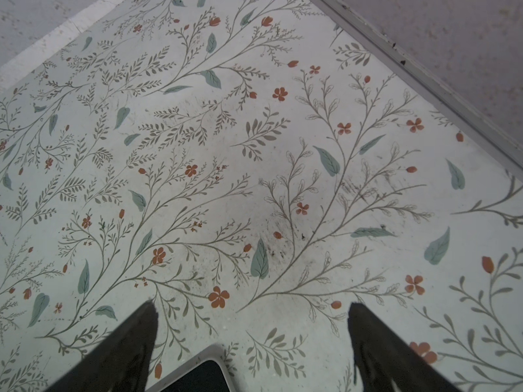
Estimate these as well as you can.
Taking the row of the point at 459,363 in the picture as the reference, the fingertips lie above it.
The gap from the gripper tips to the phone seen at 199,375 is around 0.14m.
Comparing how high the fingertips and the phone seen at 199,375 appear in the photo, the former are higher.
